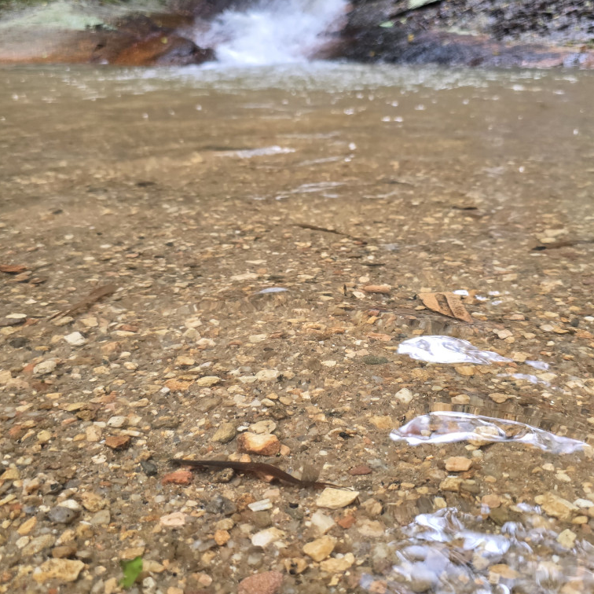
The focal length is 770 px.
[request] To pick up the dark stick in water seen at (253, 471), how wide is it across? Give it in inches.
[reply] Roughly 0.5in.
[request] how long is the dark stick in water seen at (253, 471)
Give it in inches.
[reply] Roughly 5.1in.
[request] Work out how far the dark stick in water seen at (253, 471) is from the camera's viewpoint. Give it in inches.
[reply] Roughly 24.2in.
